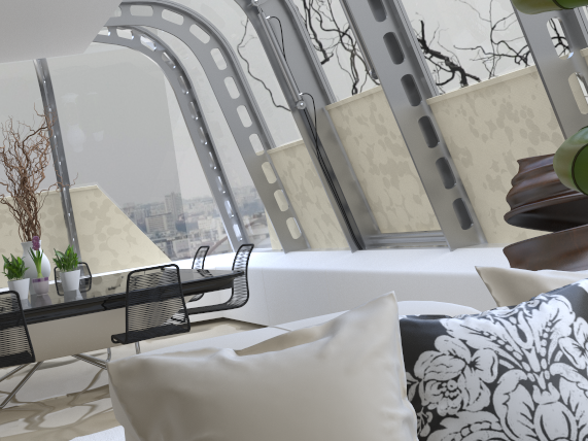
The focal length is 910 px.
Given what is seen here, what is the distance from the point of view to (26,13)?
696 centimetres

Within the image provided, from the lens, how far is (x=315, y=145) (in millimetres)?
7364

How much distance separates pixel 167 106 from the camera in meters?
10.2

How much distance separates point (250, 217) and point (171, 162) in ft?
3.63

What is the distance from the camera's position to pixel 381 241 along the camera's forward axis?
23.8 ft

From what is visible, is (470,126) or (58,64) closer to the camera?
(470,126)

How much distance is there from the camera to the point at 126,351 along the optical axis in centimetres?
896

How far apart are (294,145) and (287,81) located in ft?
3.53

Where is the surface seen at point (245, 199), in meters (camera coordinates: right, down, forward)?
(-0.54, -0.24, 10.21)

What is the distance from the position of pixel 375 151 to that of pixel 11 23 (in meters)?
3.01

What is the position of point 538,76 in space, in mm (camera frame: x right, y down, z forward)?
(1317, -775, 4879)

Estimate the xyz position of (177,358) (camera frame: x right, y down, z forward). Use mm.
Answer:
(-230, 272, 1823)

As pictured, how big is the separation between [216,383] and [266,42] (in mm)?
5793

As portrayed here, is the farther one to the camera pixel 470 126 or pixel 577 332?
pixel 470 126

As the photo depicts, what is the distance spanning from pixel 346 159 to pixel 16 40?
3002 mm

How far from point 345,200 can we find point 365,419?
18.8ft

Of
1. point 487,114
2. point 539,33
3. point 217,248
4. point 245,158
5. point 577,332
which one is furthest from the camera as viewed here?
point 217,248

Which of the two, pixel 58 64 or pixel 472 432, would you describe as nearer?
pixel 472 432

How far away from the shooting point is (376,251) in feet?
23.2

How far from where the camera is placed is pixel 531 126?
5.11 metres

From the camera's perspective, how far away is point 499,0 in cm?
499

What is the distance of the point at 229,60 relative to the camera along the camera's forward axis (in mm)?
8743

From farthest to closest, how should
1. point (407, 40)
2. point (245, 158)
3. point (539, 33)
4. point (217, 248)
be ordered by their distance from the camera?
point (217, 248) > point (245, 158) > point (407, 40) > point (539, 33)
